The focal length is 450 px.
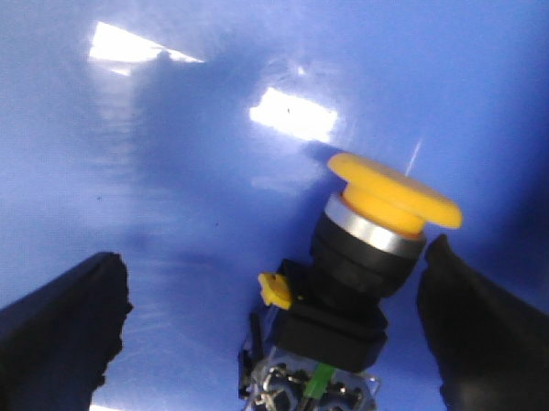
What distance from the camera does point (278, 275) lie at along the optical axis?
5.12 inches

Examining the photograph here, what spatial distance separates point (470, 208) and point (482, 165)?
0.014 m

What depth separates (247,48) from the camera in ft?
0.419

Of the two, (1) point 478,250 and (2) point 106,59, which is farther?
(1) point 478,250

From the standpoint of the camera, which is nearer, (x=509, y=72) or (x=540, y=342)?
(x=540, y=342)

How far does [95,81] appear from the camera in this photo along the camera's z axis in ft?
0.410

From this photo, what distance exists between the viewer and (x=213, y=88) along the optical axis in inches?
5.09

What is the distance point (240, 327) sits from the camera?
5.80 inches

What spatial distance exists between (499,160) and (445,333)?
0.230 feet

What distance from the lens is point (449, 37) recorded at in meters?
0.134

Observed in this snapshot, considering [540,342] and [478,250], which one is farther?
[478,250]

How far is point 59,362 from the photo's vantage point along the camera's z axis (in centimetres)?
8.0

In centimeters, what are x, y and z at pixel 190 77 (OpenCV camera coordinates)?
(-2.4, -3.7, 12.8)

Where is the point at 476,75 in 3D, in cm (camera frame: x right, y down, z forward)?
(6.2, -4.0, 13.7)

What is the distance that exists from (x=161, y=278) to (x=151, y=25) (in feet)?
0.245

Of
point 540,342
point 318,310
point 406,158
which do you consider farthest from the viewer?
point 406,158

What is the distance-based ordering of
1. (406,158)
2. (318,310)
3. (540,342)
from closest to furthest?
1. (540,342)
2. (318,310)
3. (406,158)

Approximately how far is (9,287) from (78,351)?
0.064 m

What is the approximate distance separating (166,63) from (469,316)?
0.100 metres

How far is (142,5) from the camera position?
12.2cm

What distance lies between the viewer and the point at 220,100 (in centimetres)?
13.0

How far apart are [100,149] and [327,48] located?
0.072 m

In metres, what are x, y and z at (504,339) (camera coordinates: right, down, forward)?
(0.039, 0.022, 0.077)
